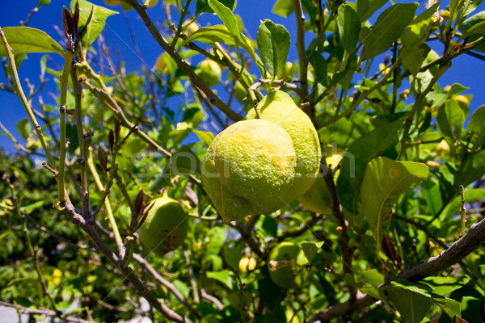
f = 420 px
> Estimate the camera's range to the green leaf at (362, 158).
Approximately 38.5 centimeters.
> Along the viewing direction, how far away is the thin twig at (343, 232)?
About 42.9 centimeters.
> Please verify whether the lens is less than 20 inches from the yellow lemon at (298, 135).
Yes
